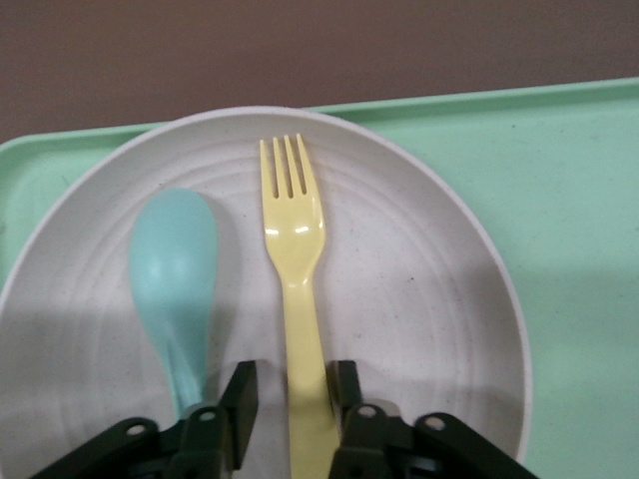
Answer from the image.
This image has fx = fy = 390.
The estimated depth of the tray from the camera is 16.5 centimeters.
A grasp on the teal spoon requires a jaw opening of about 2.8 centimeters.
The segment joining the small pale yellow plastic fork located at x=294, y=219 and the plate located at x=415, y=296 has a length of 5.9 centimeters.
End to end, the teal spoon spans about 7.2 centimeters.
